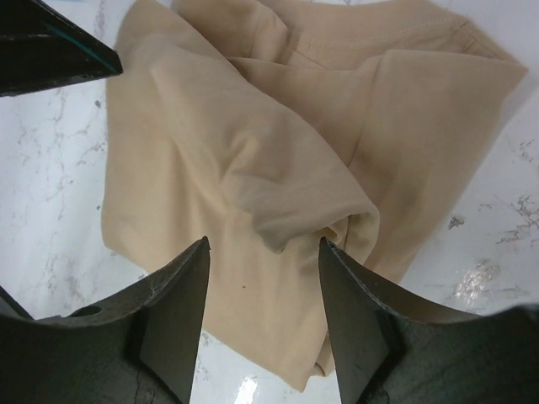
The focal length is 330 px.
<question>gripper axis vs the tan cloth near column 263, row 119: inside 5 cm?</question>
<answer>Yep</answer>
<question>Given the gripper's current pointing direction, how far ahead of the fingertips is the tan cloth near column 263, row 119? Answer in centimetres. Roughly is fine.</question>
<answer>7</answer>
